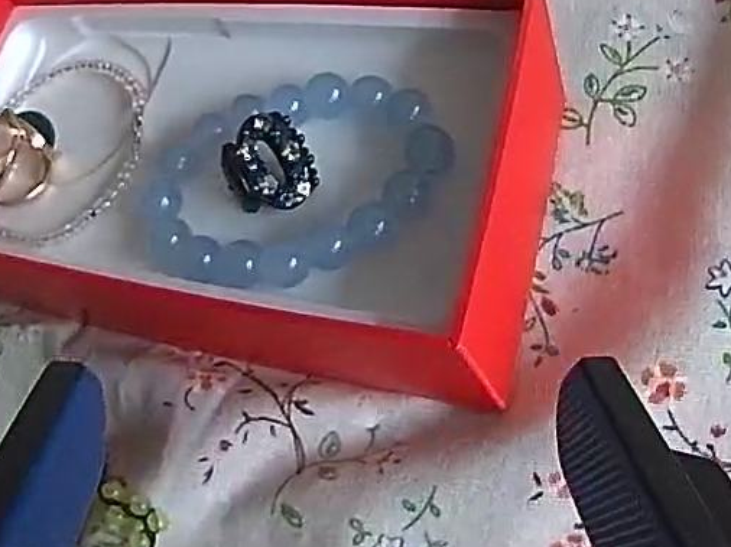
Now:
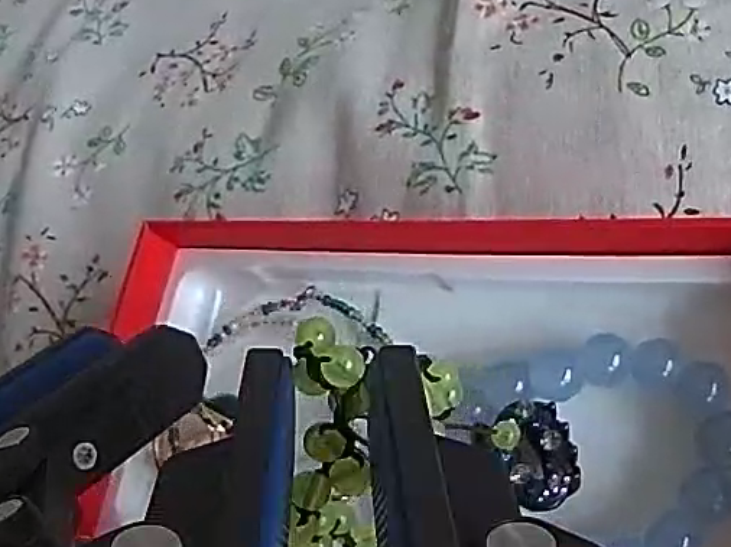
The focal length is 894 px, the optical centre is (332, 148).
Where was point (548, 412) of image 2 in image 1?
[284, 122]
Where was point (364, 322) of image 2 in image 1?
[152, 69]
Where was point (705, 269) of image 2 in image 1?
[429, 18]
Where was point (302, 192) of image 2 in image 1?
out of view
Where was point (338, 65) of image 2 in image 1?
out of view
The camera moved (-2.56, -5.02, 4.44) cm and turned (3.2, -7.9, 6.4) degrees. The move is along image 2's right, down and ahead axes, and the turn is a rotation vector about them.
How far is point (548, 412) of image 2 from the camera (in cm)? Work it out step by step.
In image 1: (284, 122)
Lens distortion: too large to triangulate
Depth ≈ 17.4 cm
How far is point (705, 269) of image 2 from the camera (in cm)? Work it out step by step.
In image 1: (429, 18)
Lens distortion: too large to triangulate
Depth ≈ 17.4 cm
